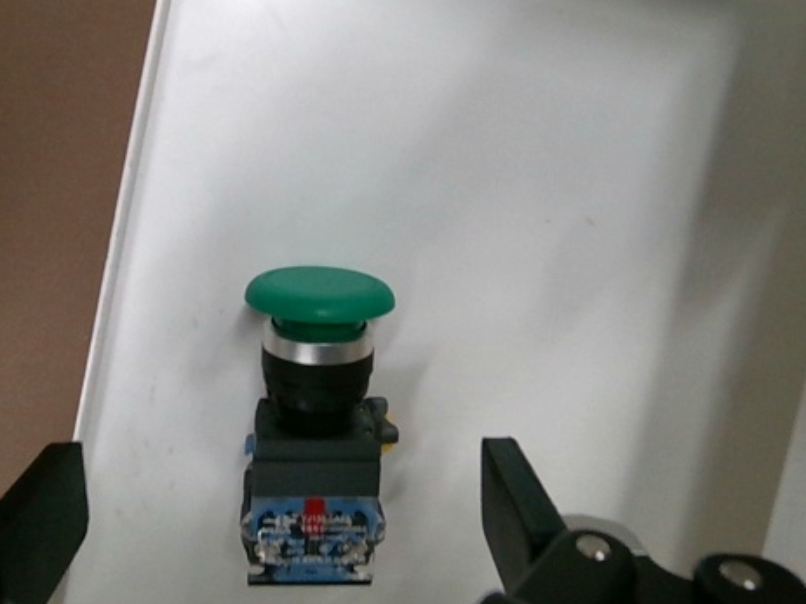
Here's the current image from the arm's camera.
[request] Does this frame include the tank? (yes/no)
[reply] No
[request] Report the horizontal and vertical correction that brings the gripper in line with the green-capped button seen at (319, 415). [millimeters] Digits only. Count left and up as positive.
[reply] -9, 8
